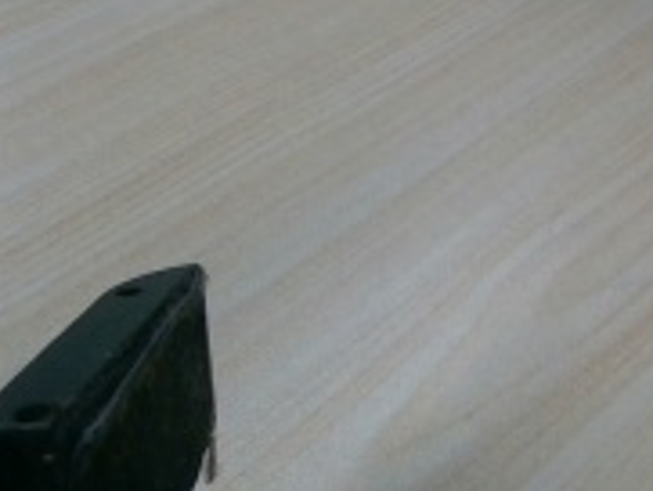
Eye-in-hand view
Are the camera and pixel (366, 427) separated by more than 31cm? No
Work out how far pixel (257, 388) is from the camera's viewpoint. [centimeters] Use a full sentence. The distance from the camera to pixel (257, 388) is 15.3cm.
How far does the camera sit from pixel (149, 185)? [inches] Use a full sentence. Pixel (149, 185) appears at a camera distance of 7.2in.
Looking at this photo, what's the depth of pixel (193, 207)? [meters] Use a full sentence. The z-distance from the camera to pixel (193, 207) is 0.179m.
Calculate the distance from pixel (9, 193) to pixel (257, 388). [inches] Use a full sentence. The Euclidean distance from pixel (9, 193) to pixel (257, 388) measures 2.9in.
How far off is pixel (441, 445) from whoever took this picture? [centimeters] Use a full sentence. Pixel (441, 445) sits 14.7cm from the camera.
